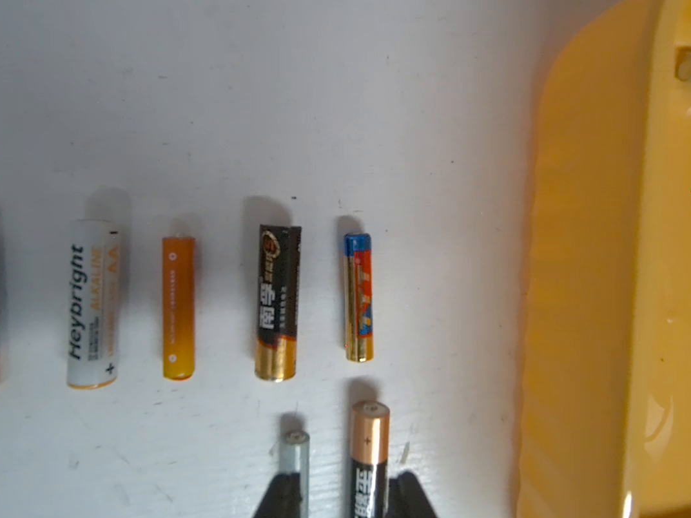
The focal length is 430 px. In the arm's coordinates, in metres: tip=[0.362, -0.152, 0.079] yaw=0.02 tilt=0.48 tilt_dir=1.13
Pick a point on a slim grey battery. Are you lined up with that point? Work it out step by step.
Slim grey battery: at (295, 441)
Where the gripper would land: (308, 384)
Gap right in the picture ≈ -0.005 m
Gap up in the picture ≈ -0.016 m
Picture right, in the arm's axes = (cos(yaw), sin(yaw)) = (cos(0.02), sin(0.02)) = (1.000, 0.020)
Picture up, in the arm's axes = (-sin(yaw), cos(yaw)) = (-0.020, 1.000)
Move = gap right × picture right + gap up × picture up = -0.005 × (1.000, 0.020) + (-0.016) × (-0.020, 1.000) = (-0.005, -0.016) m
Target = tip + move = (0.362, -0.152) + (-0.005, -0.016) = (0.357, -0.168) m
Distance to move = √((-0.005)² + (-0.016)²) = 0.017 m
Lined up (within 0.02 m)? 0.017 < 0.02, so yes
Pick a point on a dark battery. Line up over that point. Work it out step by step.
Dark battery: at (368, 425)
Where the gripper would land: (308, 384)
Gap right in the picture ≈ 0.020 m
Gap up in the picture ≈ -0.011 m
Picture right, in the arm's axes = (cos(yaw), sin(yaw)) = (cos(0.02), sin(0.02)) = (1.000, 0.020)
Picture up, in the arm's axes = (-sin(yaw), cos(yaw)) = (-0.020, 1.000)
Move = gap right × picture right + gap up × picture up = 0.020 × (1.000, 0.020) + (-0.011) × (-0.020, 1.000) = (0.020, -0.011) m
Target = tip + move = (0.362, -0.152) + (0.020, -0.011) = (0.382, -0.163) m
Distance to move = √(0.020² + (-0.011)²) = 0.023 m
Lined up before the move (within 0.02 m)? 0.023 ≥ 0.02, so no
